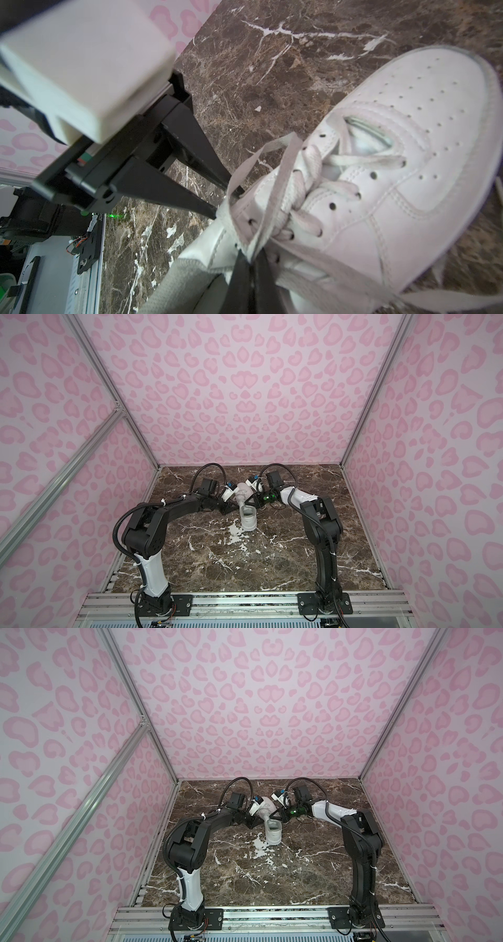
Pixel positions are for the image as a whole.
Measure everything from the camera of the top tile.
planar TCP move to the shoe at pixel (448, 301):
right 0.113 m / down 0.025 m
